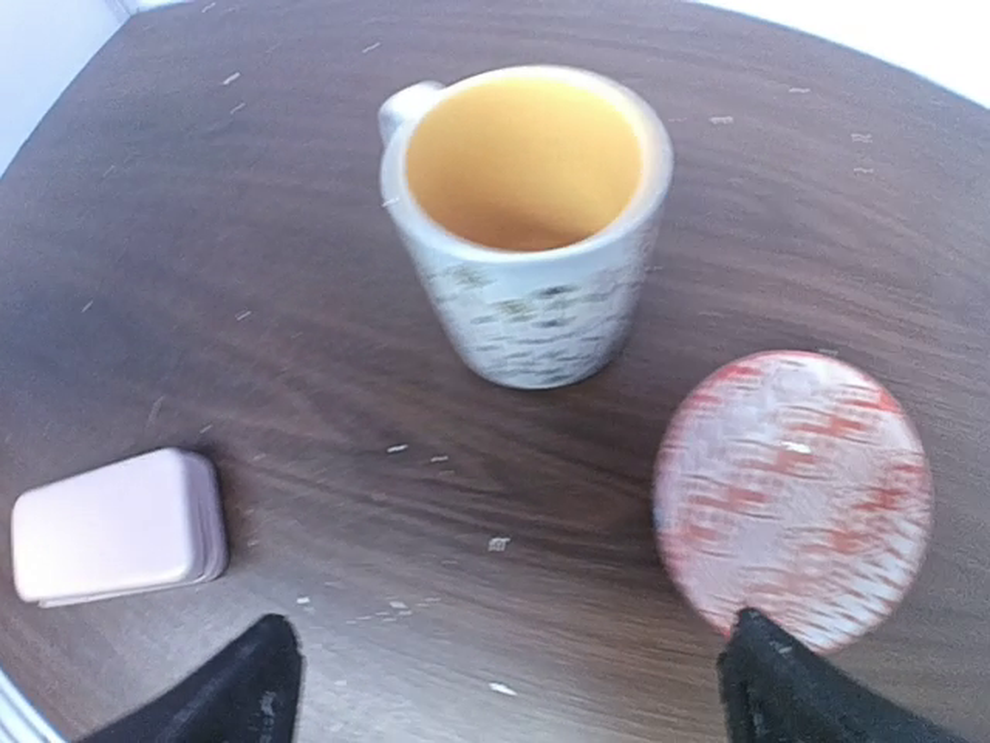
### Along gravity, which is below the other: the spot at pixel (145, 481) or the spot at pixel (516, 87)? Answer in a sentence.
The one that's lower is the spot at pixel (145, 481).

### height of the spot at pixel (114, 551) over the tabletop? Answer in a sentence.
Measured up from the tabletop, the spot at pixel (114, 551) is at 3.2 cm.

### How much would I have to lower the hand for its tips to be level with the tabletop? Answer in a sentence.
To bring its tips level with the tabletop, the hand must descend 13.7 cm.

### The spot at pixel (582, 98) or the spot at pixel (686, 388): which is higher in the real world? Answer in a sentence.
Of the spot at pixel (582, 98) and the spot at pixel (686, 388), the spot at pixel (582, 98) is higher.

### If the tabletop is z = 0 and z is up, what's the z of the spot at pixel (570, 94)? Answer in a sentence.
Relative to the tabletop, the height of the spot at pixel (570, 94) is 11.3 cm.

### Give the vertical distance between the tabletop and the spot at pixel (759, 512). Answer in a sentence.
Measured up from the tabletop, the spot at pixel (759, 512) is at 4.7 cm.

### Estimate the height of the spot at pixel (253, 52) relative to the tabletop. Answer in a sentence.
Measured up from the tabletop, the spot at pixel (253, 52) is at 0.0 cm.

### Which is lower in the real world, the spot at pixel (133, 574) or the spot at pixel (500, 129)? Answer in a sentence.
Of the spot at pixel (133, 574) and the spot at pixel (500, 129), the spot at pixel (133, 574) is lower.

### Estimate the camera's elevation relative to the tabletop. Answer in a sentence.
The lens's height over the tabletop is 24.2 cm.

